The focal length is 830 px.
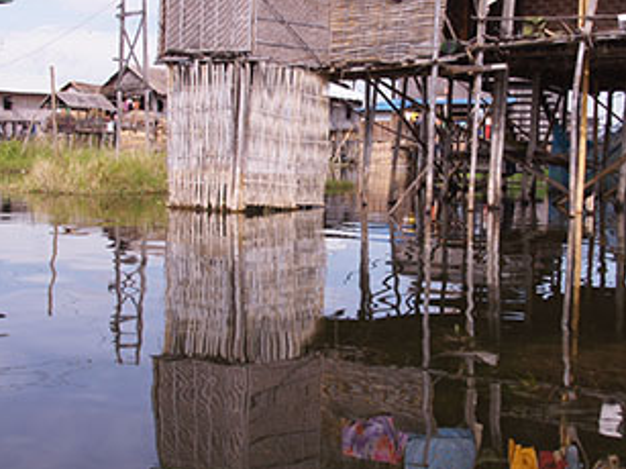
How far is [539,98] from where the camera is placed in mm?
18498

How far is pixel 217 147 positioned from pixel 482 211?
758 cm

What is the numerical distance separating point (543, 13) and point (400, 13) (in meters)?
3.55

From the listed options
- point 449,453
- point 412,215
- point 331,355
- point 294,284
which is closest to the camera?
point 449,453

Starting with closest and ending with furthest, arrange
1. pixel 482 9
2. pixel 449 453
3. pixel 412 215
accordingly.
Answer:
pixel 449 453 < pixel 482 9 < pixel 412 215

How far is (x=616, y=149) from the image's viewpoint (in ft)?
80.9

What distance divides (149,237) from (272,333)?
5.84 metres

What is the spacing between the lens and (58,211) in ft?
51.6

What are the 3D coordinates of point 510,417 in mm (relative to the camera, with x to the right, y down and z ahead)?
(941, 863, 3957)

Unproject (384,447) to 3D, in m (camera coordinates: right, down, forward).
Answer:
(0.31, 0.91, 3.58)

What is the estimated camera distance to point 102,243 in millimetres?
10516

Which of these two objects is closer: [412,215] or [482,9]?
[482,9]

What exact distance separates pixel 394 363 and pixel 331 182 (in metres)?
23.1

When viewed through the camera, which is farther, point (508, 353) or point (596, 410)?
point (508, 353)

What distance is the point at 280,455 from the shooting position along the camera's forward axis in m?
3.50

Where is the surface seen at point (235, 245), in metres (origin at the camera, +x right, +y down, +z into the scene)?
(-0.97, 0.13, 10.42)

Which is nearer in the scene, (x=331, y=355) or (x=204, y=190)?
(x=331, y=355)

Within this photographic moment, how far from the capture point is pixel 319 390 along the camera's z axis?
441 centimetres

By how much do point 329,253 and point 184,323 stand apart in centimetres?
448

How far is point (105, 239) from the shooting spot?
10970mm

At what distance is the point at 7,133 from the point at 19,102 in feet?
12.7

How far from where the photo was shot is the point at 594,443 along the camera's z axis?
363cm

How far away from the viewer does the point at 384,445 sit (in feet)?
11.8
